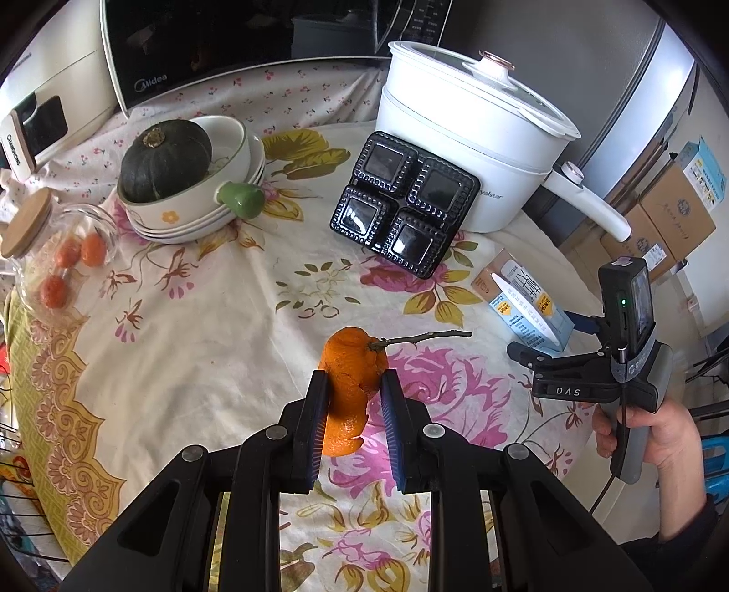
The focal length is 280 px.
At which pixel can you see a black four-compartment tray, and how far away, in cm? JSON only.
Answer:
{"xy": [403, 214], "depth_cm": 22.9}

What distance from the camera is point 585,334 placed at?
27.5 centimetres

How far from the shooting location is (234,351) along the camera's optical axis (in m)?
0.213

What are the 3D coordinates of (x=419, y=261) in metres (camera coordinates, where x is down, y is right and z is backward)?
(-0.040, 0.055, -0.238)

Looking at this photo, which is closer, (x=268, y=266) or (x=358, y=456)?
(x=358, y=456)

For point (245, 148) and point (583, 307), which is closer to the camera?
point (245, 148)

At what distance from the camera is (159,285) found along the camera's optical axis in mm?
220

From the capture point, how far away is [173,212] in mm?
197

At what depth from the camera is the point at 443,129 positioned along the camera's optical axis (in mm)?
204

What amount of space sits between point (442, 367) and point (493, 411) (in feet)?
0.218

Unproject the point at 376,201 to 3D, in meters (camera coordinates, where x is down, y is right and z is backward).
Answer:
(-0.092, 0.017, -0.231)

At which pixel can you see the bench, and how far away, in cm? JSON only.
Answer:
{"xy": [205, 319], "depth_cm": 22.0}

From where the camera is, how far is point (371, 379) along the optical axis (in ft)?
0.386

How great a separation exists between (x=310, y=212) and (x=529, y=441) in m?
0.326

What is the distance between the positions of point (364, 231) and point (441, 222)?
0.227 feet

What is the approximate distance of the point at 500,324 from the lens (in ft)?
0.861

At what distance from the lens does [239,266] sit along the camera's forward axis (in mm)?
248

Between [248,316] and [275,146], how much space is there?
25.3 cm

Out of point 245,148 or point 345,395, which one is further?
point 245,148

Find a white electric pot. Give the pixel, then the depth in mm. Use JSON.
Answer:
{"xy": [469, 137], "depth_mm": 198}

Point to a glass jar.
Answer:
(64, 255)

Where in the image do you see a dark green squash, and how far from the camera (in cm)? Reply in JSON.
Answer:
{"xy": [166, 160], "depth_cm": 18.0}
